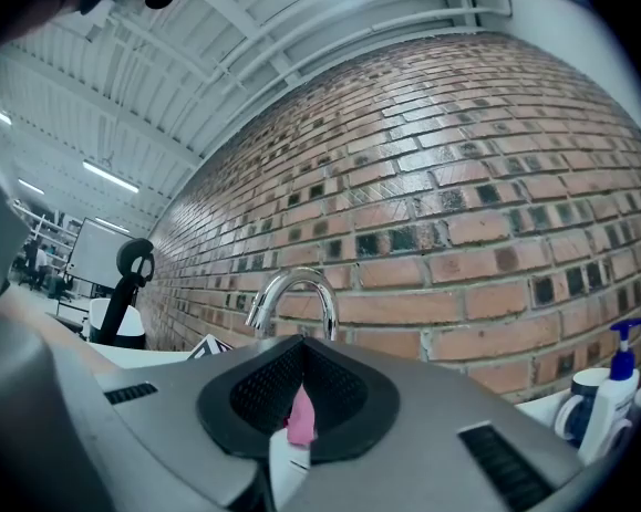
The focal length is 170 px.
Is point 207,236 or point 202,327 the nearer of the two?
point 202,327

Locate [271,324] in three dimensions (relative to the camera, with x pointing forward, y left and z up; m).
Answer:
(0.379, 0.117, -0.168)

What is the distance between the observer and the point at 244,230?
559 mm

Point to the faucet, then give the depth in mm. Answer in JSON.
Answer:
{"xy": [278, 283], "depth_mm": 167}

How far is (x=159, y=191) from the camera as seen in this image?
2265 millimetres

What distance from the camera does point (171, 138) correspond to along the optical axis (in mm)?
1384

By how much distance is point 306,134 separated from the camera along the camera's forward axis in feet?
1.861

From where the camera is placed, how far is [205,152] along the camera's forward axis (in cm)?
173.0

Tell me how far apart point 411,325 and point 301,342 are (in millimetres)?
226

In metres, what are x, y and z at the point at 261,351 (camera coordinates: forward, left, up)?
(0.084, 0.033, -0.054)

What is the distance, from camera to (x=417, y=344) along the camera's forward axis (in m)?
0.232

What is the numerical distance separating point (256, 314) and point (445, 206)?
35.3 centimetres

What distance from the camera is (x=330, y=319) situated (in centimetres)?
23.4

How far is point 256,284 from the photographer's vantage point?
1.463ft

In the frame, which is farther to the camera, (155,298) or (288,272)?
(155,298)

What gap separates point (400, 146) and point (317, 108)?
1.669 ft

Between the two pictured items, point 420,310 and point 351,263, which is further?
point 351,263

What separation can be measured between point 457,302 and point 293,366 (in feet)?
0.875
